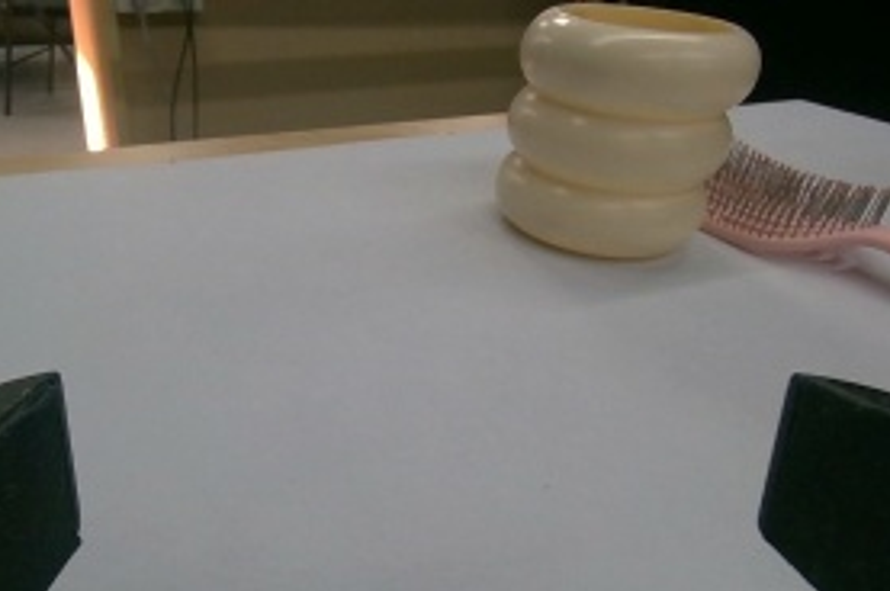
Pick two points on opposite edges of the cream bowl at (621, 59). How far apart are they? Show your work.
Actual size ≈ 9.9 cm
Edge pixels: (521, 50), (757, 74)
Size in pixels = √((757 − 521)² + (74 − 50)²) = 237 px
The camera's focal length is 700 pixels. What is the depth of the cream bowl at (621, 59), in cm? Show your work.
Distance from the camera = focal length × actual size / size in pixels = 700 × 9.9 / 237 = 29.2 cm
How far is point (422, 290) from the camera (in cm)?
31.2
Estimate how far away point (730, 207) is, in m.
0.386
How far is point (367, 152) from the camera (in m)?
0.460
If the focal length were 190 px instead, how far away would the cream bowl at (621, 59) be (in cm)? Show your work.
Distance from the camera = focal length × actual size / size in pixels = 190 × 9.9 / 237 = 7.9 cm
